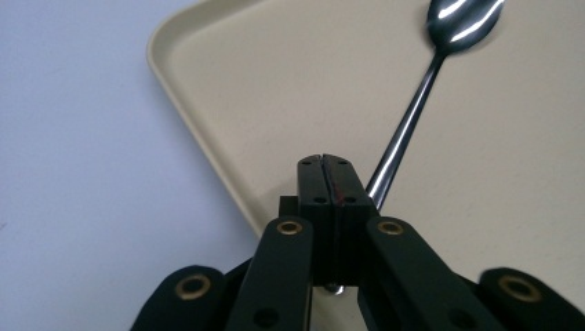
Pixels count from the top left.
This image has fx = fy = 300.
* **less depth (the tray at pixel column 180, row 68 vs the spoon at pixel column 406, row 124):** spoon
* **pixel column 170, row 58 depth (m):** 0.169
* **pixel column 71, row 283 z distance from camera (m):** 0.119
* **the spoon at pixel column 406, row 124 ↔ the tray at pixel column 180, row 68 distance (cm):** 12.4
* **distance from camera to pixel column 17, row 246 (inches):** 5.0
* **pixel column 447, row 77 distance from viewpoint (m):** 0.154
